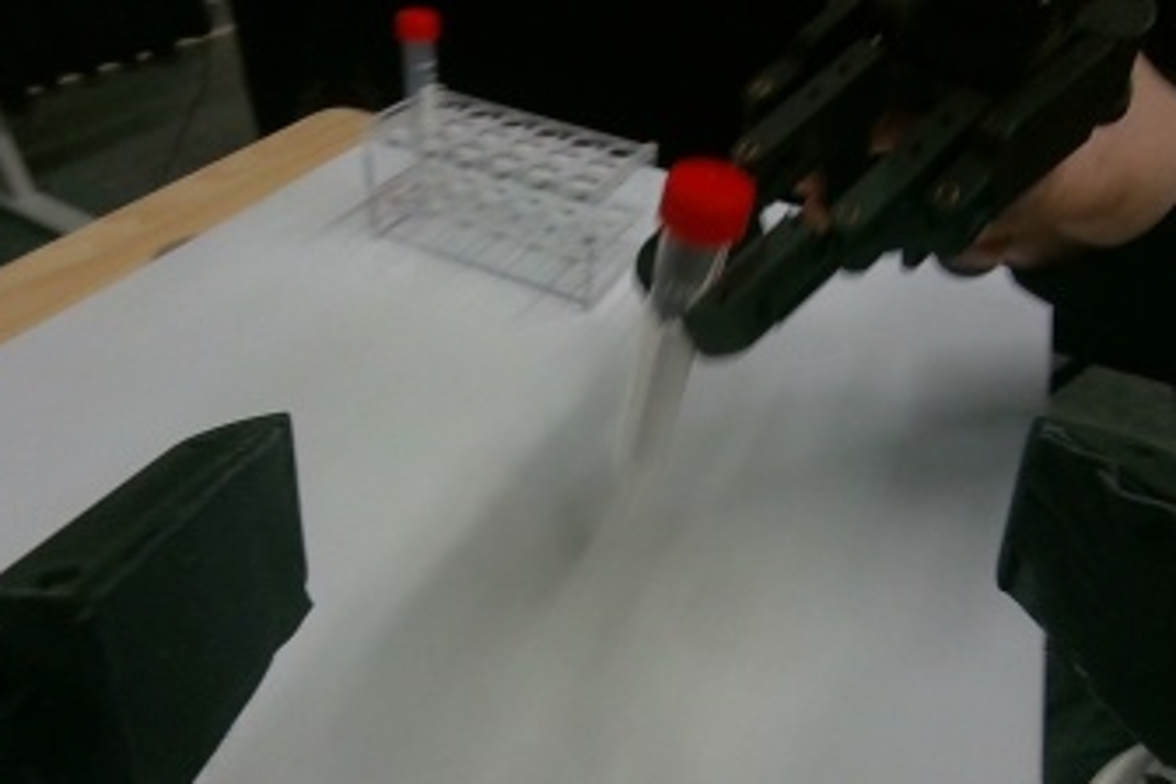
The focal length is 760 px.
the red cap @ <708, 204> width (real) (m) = 0.020
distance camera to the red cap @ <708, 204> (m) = 0.171
